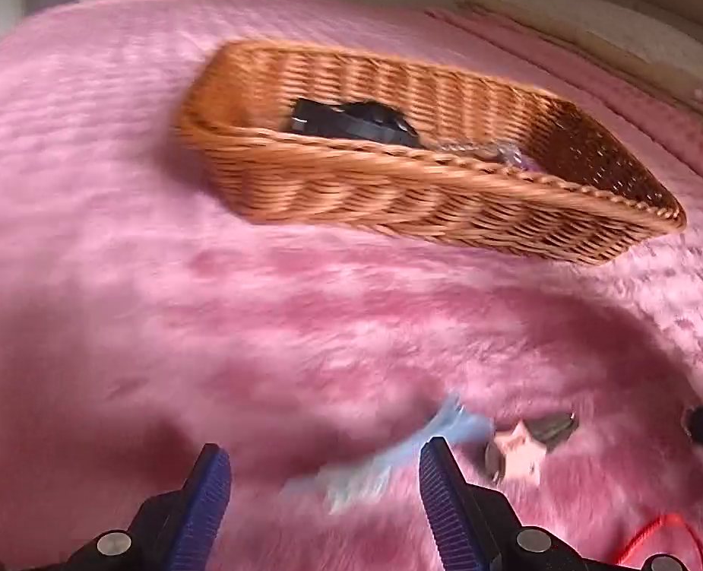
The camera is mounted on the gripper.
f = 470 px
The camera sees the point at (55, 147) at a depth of 27.3cm.
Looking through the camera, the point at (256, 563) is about 11.2cm away.
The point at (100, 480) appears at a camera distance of 11.9cm.
